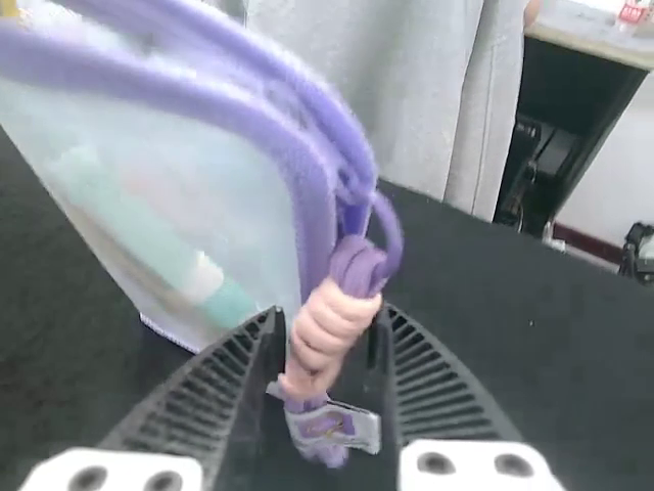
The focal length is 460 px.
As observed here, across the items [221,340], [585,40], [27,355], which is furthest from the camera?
[585,40]

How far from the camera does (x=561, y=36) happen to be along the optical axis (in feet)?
4.321

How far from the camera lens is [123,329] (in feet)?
0.910

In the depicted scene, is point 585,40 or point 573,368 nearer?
point 573,368

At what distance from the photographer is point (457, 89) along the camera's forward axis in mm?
524

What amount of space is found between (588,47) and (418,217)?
1.230 m

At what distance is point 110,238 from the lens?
0.178 meters

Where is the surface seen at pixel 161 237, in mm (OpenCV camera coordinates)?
(-64, -3, 172)

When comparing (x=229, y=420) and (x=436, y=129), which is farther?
(x=436, y=129)

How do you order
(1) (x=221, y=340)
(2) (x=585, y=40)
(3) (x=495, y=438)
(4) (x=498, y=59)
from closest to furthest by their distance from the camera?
(3) (x=495, y=438) < (1) (x=221, y=340) < (4) (x=498, y=59) < (2) (x=585, y=40)

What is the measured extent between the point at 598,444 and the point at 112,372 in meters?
0.278

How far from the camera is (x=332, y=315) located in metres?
0.121

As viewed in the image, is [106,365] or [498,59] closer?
[106,365]

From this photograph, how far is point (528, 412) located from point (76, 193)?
0.260m

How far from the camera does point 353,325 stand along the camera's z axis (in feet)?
0.400

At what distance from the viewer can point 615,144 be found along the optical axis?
1502 mm

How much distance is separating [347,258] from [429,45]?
47.1cm

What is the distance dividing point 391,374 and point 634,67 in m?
1.565

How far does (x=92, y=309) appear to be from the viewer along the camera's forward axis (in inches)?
11.15

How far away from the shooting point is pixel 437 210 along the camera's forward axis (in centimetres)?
40.6

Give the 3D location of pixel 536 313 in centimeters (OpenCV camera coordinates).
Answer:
(14.7, 4.9, 33.5)

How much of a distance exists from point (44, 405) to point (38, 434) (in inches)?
0.62

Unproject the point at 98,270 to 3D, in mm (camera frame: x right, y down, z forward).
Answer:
(-156, 16, 306)
